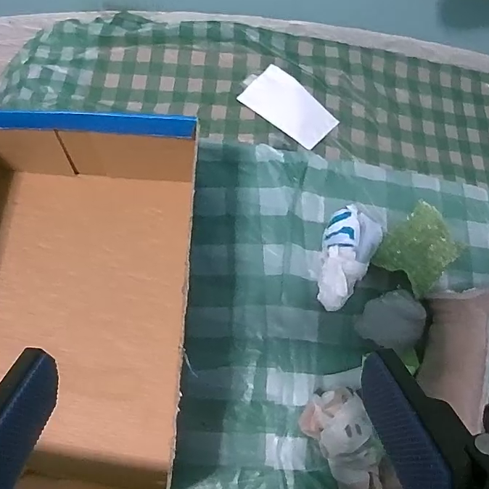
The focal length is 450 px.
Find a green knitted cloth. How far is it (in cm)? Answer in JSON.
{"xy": [416, 248], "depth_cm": 40.3}
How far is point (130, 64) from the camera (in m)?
0.92
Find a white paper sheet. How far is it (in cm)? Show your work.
Position in the image: (286, 107)
Edges: (249, 78), (329, 134)
Span in the image = sqrt((329 - 249)^2 + (134 - 78)^2) = 98 px
Physical span: about 20.0 cm
Depth = focal length * physical span / span in the image = 450 * 20.0 / 98 = 91.8 cm
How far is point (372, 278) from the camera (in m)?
0.41
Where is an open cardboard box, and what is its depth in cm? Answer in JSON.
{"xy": [66, 294], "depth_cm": 40.1}
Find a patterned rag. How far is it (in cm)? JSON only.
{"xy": [343, 433], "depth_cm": 31.5}
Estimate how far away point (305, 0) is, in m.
0.84
